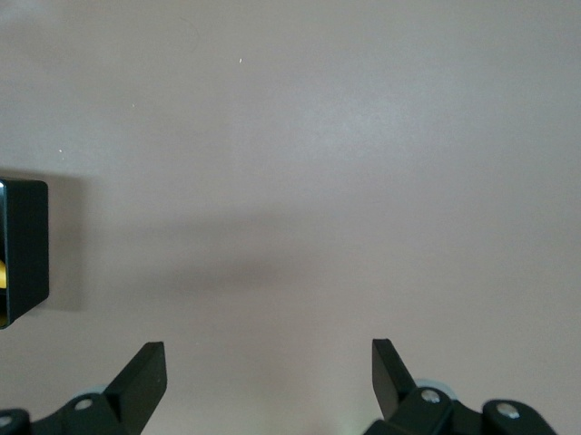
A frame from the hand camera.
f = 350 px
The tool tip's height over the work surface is 46.2 centimetres.
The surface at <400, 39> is 0.0 centimetres above the work surface.
